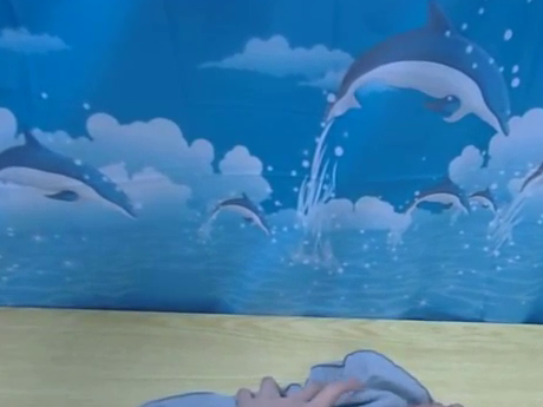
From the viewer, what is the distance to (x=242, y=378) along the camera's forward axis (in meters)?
0.597

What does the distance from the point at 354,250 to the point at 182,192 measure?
202mm

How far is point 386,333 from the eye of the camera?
0.673 metres

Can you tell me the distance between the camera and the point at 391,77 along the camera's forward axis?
52.1 centimetres

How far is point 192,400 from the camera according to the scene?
0.528 meters

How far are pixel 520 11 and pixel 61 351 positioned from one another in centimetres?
60.6

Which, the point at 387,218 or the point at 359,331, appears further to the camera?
the point at 359,331

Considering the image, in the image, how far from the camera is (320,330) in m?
0.679

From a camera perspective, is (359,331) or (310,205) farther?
(359,331)

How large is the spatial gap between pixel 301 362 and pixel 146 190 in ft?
0.872

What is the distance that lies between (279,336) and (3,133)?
0.370 meters

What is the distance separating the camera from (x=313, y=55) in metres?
0.530

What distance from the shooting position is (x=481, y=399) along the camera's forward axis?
570mm

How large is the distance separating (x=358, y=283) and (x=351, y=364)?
0.122 meters

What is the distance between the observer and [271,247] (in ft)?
2.108

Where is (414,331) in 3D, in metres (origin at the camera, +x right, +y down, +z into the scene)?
(0.178, 0.178, 0.672)

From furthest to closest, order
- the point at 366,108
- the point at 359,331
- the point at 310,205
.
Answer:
the point at 359,331 → the point at 310,205 → the point at 366,108

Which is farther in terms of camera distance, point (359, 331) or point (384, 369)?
point (359, 331)

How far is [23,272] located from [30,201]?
0.387 ft

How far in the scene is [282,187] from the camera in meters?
0.611

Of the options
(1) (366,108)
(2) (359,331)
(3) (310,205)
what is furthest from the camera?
(2) (359,331)

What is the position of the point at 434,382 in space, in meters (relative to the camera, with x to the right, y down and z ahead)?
(0.183, 0.224, 0.599)

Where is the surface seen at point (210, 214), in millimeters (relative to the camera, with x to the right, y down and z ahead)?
(-66, 15, 640)
